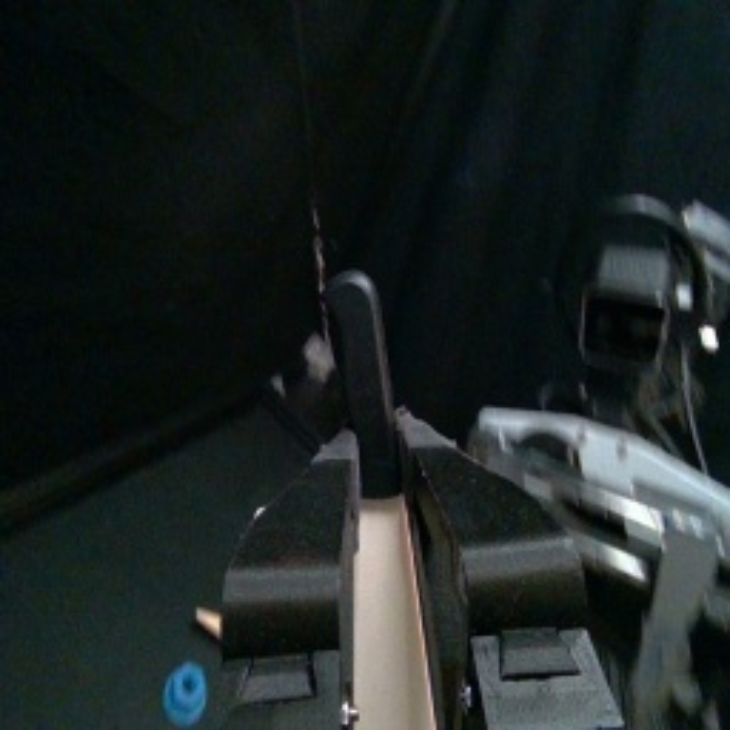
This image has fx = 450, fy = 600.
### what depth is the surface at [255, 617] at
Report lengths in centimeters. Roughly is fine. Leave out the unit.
7

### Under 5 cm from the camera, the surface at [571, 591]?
no

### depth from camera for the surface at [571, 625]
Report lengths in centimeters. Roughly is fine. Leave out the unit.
7

